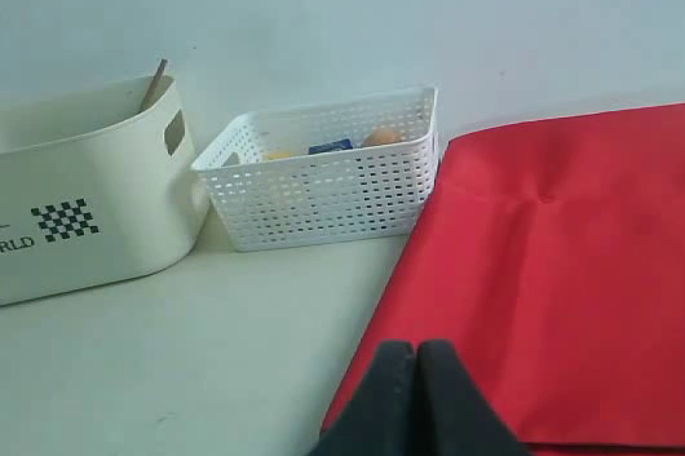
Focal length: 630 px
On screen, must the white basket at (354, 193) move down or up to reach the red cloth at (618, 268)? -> Down
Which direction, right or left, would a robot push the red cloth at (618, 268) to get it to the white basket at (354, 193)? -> Left
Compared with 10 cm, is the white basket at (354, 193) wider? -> Yes
